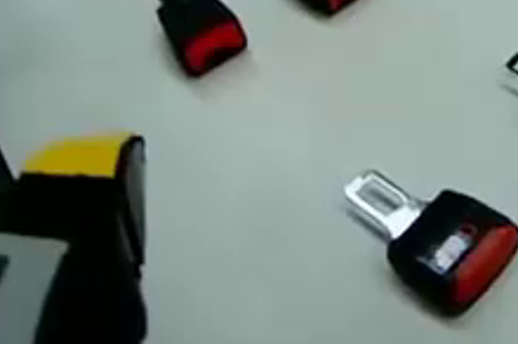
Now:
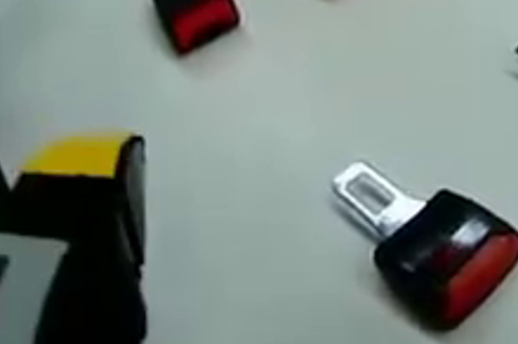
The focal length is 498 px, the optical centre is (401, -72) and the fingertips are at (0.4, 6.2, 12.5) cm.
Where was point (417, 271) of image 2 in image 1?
[426, 264]
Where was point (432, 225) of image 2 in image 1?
[437, 221]
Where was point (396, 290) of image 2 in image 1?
[407, 282]
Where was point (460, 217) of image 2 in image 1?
[463, 214]
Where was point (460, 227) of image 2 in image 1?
[463, 222]
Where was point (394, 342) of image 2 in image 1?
[403, 329]
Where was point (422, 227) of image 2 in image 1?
[429, 224]
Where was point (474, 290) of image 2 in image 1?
[478, 279]
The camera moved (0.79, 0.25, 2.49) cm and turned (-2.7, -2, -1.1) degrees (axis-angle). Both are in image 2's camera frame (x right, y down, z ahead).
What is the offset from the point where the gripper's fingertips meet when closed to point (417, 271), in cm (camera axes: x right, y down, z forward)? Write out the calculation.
Same point in image 1: (426, 264)
Lens distortion: noticeable, but triangulation still works here
Without the rotation = (426, 264) rotated by (2.7, 2, 1.1) degrees = (436, 232)
Shift in y = 232 − 271 = -39 px
Pixels from centre = 232 − (-72) = 304 px
Depth = (focal length × move down − pixels from centre × move ahead) / shift = (498 × 0.25 − 304 × 2.49) / (-39) = (124.5 − 756.96) / (-39) = -632.46 / (-39) = 16.2 cm
Right of the camera ≈ 0.6 cm
Down from the camera ≈ 13.5 cm
From the fingertips = (right, down, depth) − fingertips = (0.6, 13.5, 16.2) − (0.4, 6.2, 12.5) = (0.2, 7.3, 3.7) cm
If I closed now, would that point be between the fingertips? no
